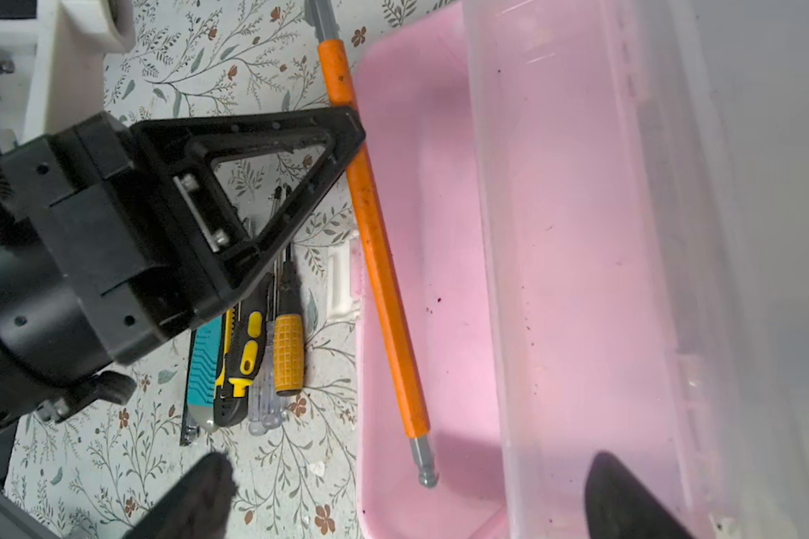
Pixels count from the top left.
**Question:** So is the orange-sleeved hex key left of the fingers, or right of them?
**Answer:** Left.

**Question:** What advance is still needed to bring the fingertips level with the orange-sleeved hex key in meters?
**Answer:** 0.116 metres.

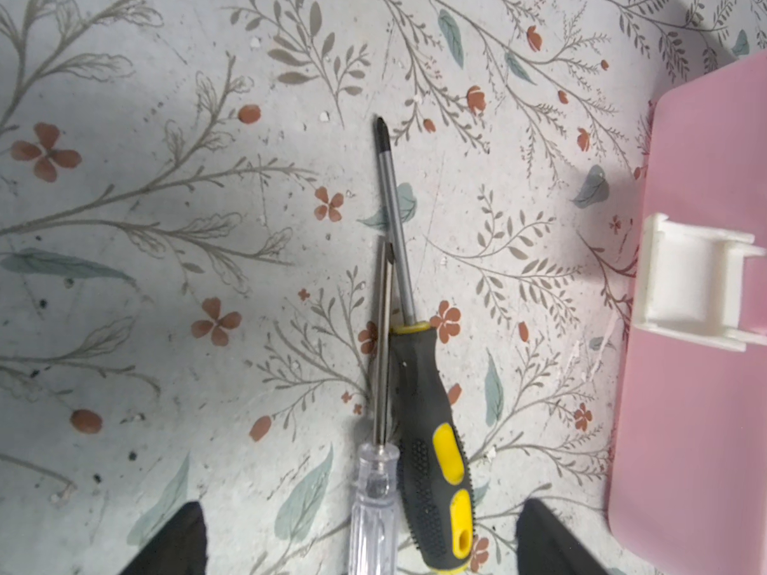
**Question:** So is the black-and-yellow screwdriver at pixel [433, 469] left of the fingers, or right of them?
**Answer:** Right.

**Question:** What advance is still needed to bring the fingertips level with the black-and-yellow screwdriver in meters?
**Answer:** 0.044 metres.

